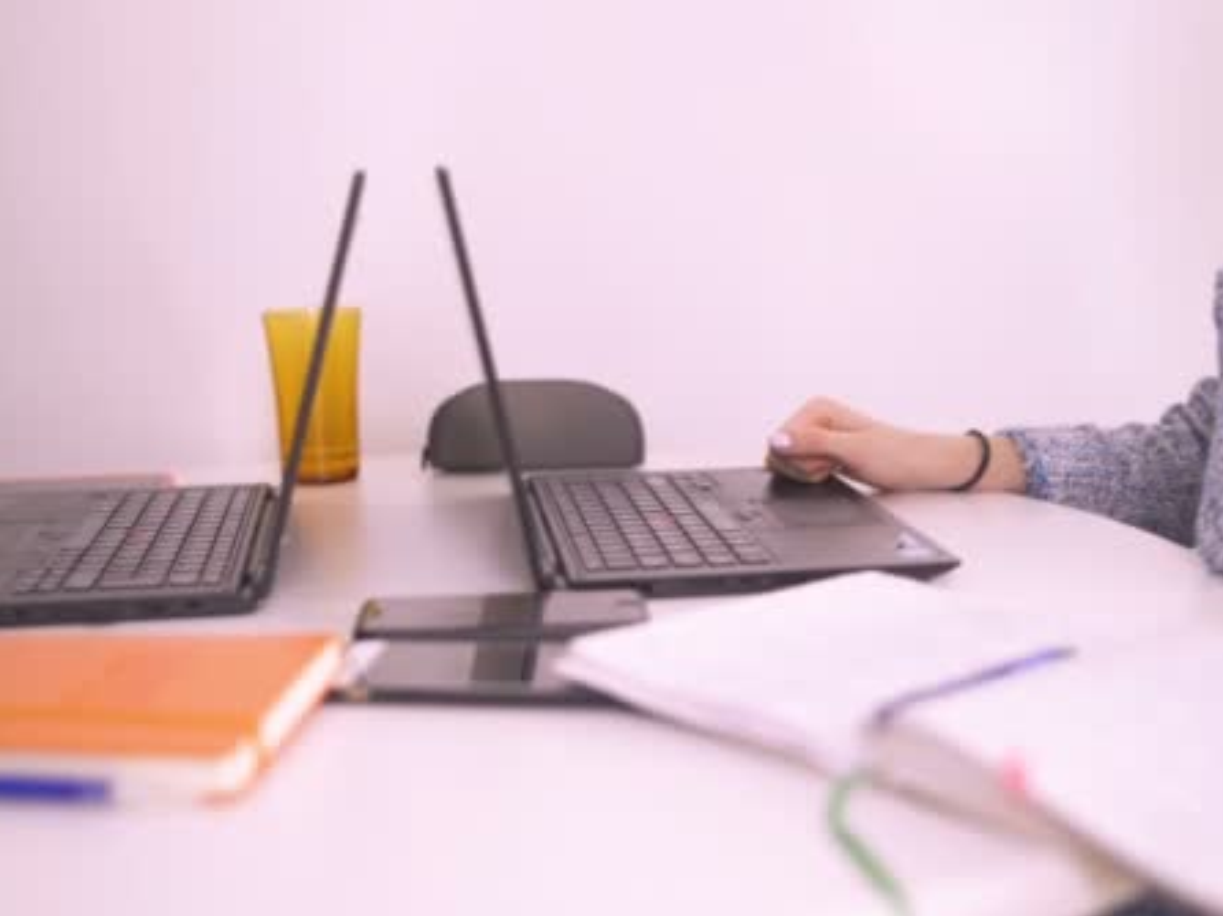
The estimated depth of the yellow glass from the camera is 1189mm.
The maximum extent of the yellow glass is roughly 133mm.
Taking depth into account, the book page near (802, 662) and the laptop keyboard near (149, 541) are 432mm apart.
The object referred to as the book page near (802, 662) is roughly 217mm long.
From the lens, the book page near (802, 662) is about 679mm away.
